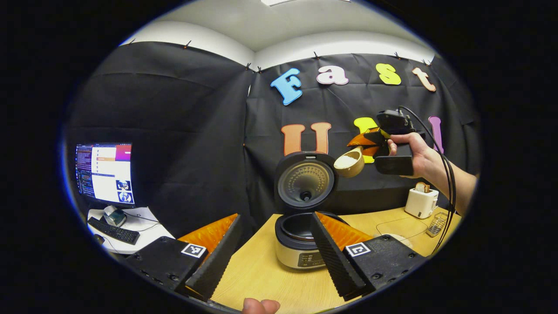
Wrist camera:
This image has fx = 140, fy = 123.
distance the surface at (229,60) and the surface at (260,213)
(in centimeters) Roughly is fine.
That's roughly 139 centimeters.
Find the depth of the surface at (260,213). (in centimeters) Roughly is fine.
The surface at (260,213) sits about 90 centimeters away.
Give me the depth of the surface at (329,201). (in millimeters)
It's 461 millimeters away.
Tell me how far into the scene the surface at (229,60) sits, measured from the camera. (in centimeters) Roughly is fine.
81 centimeters or so.
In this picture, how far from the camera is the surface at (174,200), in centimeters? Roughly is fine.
The camera is 56 centimeters from the surface at (174,200).
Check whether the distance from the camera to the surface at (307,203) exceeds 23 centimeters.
yes
